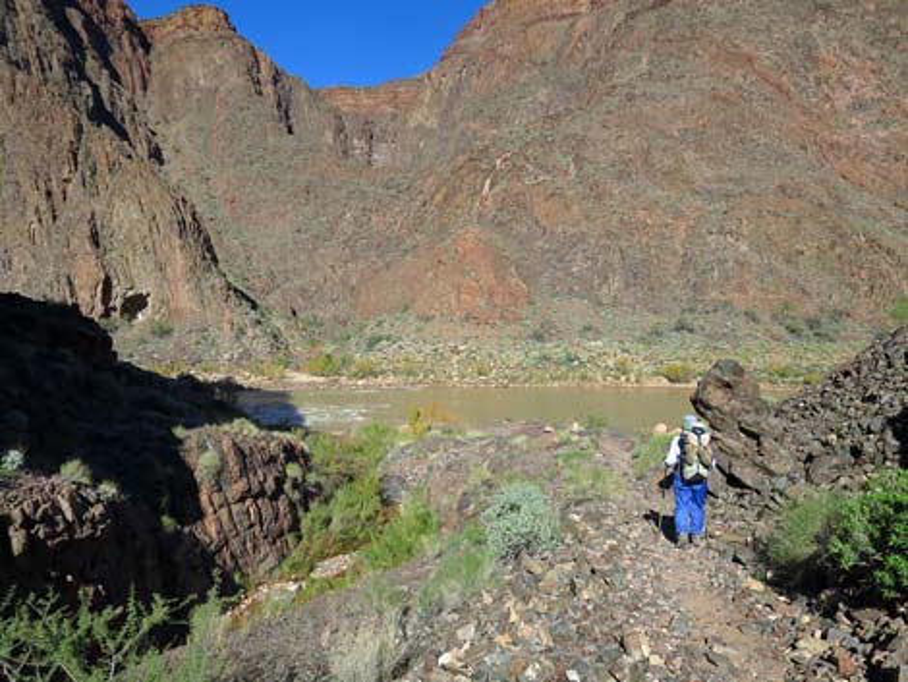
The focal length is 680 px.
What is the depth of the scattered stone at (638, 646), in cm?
434.8
